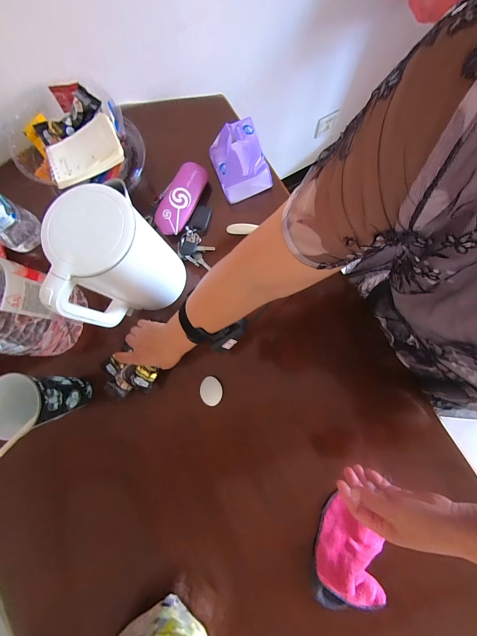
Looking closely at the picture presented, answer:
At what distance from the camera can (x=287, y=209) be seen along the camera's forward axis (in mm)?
234

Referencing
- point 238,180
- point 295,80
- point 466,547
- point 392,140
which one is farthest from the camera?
point 295,80

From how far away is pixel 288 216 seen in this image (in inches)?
9.03

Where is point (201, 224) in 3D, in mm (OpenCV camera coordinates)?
(-79, -200, 566)

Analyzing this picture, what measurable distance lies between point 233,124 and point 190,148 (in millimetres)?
198

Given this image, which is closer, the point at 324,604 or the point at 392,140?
the point at 392,140

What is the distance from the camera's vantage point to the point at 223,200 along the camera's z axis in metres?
0.607

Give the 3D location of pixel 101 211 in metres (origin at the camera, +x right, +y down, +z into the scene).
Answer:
(-0.183, -0.143, 0.355)

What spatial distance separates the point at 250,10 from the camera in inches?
25.21

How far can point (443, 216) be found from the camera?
5.63 inches

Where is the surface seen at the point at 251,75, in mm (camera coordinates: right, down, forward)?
(42, -757, 829)

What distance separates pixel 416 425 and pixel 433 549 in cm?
40.4

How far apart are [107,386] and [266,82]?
1.028 meters

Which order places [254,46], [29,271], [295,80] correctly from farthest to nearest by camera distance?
1. [295,80]
2. [254,46]
3. [29,271]

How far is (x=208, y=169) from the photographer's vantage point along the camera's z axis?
0.729 m

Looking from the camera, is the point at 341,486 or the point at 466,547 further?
the point at 341,486

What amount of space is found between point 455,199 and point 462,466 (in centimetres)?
51.9

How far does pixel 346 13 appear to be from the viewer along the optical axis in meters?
0.733

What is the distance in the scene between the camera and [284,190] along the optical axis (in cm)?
56.7

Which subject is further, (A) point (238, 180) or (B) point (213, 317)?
(A) point (238, 180)

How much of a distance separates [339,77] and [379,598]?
1.368 metres

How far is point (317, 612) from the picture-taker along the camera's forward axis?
1.510 ft

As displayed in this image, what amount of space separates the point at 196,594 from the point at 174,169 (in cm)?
94.0
